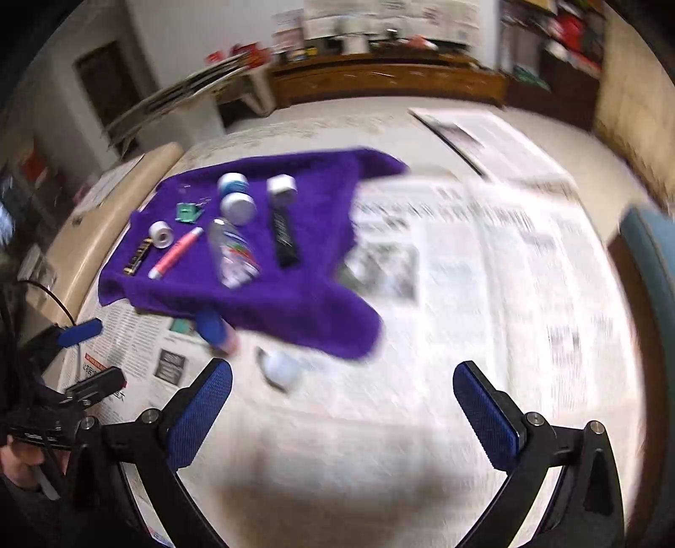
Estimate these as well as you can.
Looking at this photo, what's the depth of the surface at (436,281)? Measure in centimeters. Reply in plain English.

The surface at (436,281) appears at a camera distance of 21.1 centimeters.

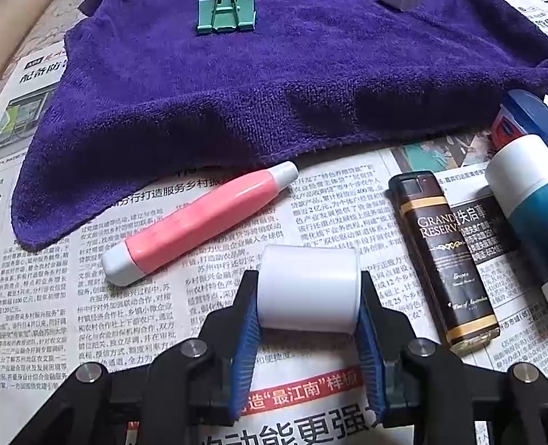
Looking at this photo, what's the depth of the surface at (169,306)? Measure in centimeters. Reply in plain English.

The surface at (169,306) appears at a camera distance of 12.9 centimeters.

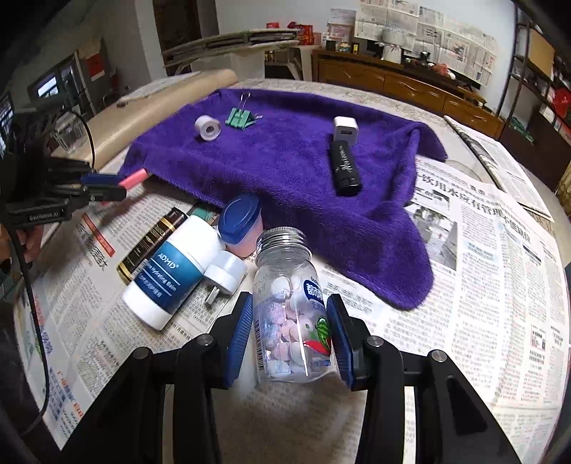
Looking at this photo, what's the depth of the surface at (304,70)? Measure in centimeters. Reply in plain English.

The surface at (304,70) appears at a camera distance of 154.8 centimeters.

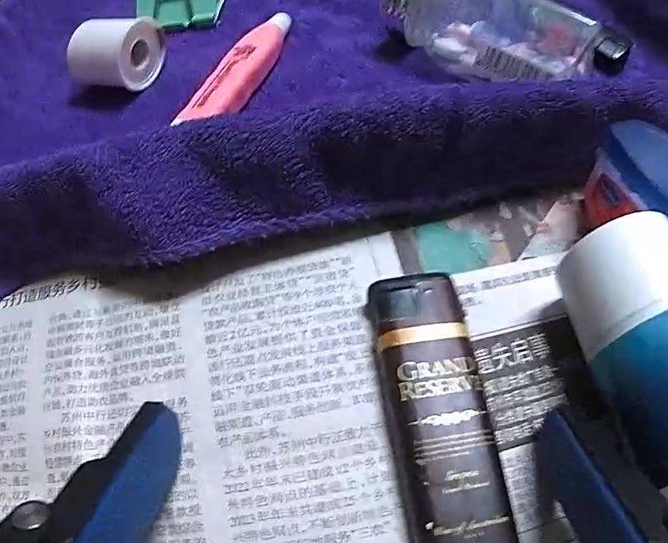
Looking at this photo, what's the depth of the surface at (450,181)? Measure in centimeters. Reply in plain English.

The surface at (450,181) appears at a camera distance of 14.0 centimeters.

